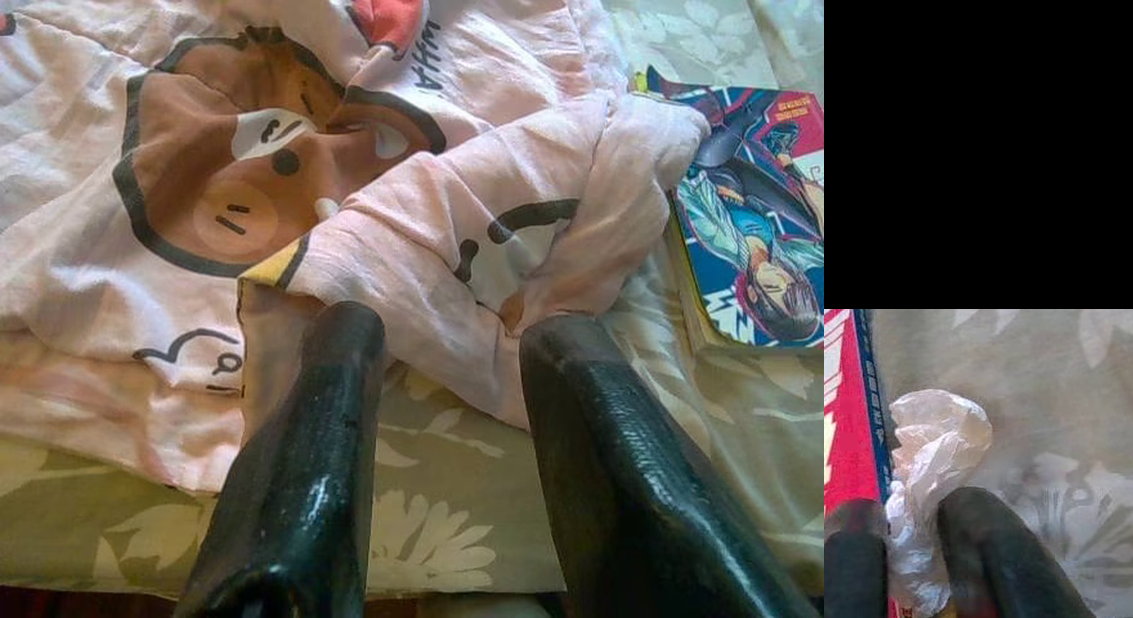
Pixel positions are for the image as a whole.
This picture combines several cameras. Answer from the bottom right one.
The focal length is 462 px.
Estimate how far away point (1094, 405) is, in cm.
12.7
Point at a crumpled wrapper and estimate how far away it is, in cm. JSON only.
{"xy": [931, 476], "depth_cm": 12.4}
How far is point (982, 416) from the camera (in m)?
0.13
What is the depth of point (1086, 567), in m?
0.12
